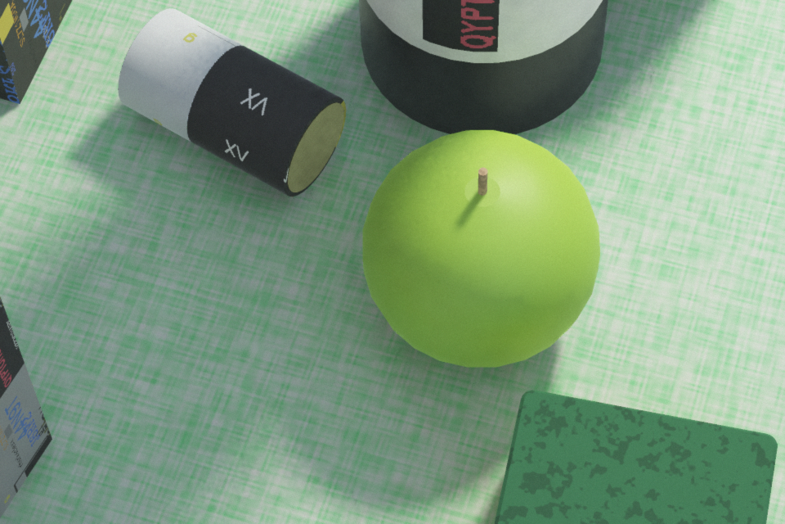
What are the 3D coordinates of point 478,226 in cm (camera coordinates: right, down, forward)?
(2.3, -0.9, 58.4)

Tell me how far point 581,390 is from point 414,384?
0.048m

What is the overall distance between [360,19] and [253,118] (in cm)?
5.7

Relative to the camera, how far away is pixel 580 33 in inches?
25.30

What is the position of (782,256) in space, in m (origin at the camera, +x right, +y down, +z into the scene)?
(0.115, -0.002, 0.647)

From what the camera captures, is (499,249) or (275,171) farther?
(275,171)

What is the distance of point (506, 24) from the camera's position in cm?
61.9

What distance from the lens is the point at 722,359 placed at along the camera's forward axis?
0.630 m

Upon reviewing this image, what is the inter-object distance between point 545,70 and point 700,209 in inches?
2.48

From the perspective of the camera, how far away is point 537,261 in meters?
0.585

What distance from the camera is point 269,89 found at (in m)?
0.640

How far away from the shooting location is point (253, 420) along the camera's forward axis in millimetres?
624

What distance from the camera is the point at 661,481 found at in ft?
1.877

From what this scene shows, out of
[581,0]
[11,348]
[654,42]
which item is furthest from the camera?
[654,42]

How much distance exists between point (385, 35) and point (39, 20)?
110 mm

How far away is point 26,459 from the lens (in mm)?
610

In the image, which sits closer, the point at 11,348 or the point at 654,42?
the point at 11,348
